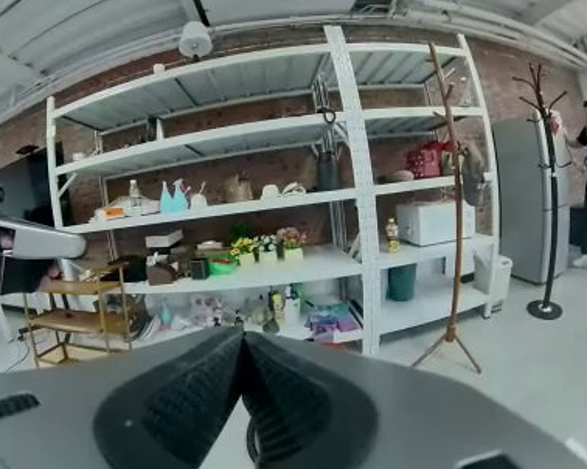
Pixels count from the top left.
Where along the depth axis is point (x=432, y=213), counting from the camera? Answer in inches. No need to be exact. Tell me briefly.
From where the picture was taken, point (x=432, y=213) is about 56 inches away.
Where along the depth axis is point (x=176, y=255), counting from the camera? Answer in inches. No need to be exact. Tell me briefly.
From where the picture was taken, point (x=176, y=255) is about 60 inches away.
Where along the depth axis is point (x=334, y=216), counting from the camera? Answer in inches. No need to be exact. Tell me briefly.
From where the picture was taken, point (x=334, y=216) is about 74 inches away.
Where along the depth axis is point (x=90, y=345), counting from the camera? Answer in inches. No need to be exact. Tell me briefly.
From where the picture was taken, point (x=90, y=345) is about 50 inches away.
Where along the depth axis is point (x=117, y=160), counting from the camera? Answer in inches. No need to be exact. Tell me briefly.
From where the picture was taken, point (x=117, y=160) is about 45 inches away.
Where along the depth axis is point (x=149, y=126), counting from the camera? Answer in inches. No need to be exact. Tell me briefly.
From where the picture was taken, point (x=149, y=126) is about 46 inches away.
